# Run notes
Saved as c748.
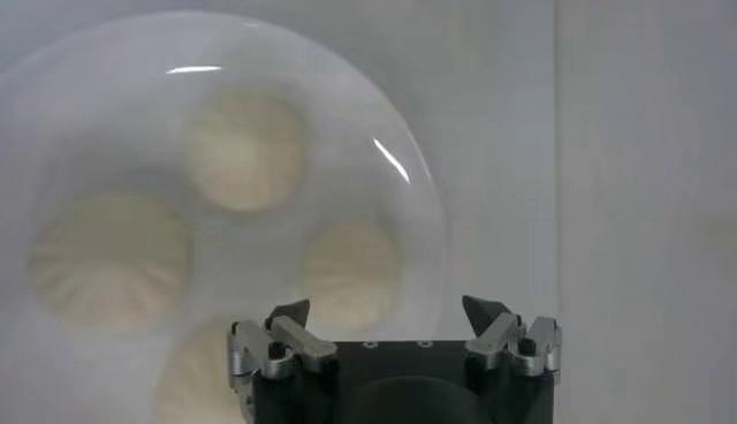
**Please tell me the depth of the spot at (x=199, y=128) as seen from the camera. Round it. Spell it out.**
Twenty-five centimetres

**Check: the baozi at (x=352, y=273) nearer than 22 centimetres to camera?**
No

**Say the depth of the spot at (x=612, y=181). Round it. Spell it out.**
Thirty-nine centimetres

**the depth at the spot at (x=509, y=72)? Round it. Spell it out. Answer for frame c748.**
Thirty-nine centimetres

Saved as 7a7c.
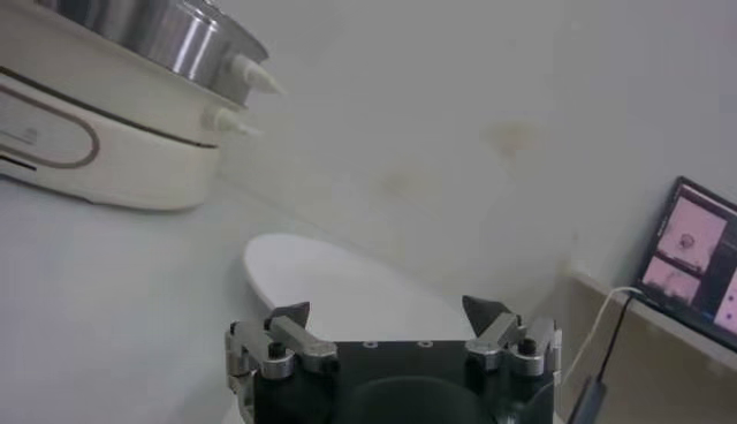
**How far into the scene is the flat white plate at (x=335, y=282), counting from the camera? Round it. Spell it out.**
Forty-eight centimetres

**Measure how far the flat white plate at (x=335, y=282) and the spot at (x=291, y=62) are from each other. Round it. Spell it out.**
Forty-six centimetres

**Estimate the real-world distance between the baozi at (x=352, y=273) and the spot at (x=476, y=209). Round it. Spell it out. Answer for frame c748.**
Fourteen centimetres

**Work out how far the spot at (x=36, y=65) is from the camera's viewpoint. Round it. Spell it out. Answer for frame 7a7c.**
Thirty-one centimetres

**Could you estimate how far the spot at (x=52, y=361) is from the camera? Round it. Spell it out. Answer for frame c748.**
Twenty-one centimetres

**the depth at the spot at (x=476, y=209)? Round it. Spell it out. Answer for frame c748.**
Thirty-six centimetres

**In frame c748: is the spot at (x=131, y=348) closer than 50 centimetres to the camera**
Yes

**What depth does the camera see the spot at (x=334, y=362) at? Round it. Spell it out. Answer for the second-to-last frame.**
Fifteen centimetres

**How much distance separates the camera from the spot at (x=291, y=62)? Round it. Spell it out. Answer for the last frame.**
Seventy-two centimetres

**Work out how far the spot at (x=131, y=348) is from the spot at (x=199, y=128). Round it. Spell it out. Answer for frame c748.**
Fifteen centimetres

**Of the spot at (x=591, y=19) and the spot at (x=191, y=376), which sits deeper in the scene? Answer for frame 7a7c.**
The spot at (x=591, y=19)

